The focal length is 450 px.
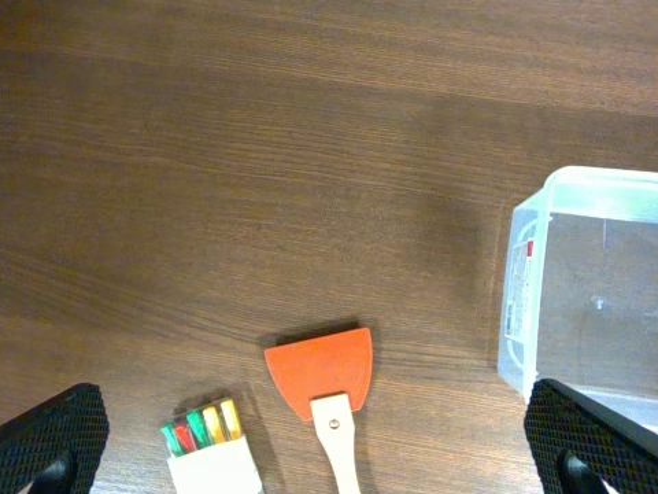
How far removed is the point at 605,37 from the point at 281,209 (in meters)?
0.360

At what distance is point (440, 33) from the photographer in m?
0.448

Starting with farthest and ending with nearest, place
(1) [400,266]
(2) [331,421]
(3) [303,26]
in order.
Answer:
(3) [303,26]
(1) [400,266]
(2) [331,421]

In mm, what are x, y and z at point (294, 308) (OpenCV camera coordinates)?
(-34, 58, 427)

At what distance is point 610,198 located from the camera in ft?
1.239

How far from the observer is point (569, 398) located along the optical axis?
3.25 inches

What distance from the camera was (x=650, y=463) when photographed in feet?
0.206

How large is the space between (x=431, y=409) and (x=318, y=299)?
0.473 ft

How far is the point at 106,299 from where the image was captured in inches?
17.21

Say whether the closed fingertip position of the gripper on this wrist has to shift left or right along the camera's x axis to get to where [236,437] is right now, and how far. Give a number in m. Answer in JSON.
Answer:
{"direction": "left", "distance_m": 0.082}

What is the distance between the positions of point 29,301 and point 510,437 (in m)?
0.484

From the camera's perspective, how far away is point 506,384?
0.409 meters

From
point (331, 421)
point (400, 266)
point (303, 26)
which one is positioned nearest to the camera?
point (331, 421)

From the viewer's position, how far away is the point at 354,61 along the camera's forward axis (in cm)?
45.0

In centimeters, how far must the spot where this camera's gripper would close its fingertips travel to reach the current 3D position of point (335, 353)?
31.7

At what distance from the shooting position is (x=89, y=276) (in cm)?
44.1

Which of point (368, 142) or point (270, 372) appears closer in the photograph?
point (270, 372)

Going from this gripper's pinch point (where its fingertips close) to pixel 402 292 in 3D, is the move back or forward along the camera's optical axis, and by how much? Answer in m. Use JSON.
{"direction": "forward", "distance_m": 0.328}

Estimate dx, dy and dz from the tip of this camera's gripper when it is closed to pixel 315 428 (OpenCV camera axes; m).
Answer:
(-0.009, 0.135, 0.317)

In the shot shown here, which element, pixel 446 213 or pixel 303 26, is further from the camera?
pixel 303 26

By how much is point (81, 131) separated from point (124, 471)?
344 millimetres

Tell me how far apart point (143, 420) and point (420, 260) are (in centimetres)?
30.7

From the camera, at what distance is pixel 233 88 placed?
45.4cm

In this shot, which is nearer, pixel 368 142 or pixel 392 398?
pixel 392 398

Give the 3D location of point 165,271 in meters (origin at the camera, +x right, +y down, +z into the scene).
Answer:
(-0.162, 0.024, 0.437)

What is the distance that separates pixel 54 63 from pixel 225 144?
0.700ft

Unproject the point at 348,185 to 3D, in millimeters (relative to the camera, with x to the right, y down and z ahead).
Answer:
(19, -60, 436)
